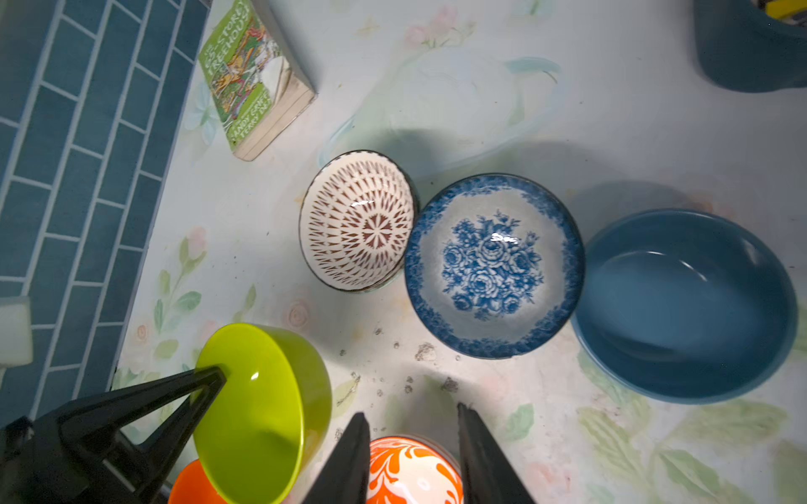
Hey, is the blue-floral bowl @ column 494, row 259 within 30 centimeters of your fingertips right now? yes
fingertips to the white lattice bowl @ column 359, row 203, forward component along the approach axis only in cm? The white lattice bowl @ column 359, row 203: 21.6 centimeters.
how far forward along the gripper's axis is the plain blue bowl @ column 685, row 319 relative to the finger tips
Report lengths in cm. 10.4 centimeters or so.
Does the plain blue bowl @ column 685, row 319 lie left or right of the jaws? Right, judging by the image.
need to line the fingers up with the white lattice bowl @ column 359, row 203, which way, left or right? Left, that's it.
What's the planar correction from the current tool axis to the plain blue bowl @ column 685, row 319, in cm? Move 20.2 centimeters to the right and 4.0 centimeters down.
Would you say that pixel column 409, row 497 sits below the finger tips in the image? Yes.
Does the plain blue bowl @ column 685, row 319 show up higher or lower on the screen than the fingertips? The plain blue bowl @ column 685, row 319 is higher in the image.
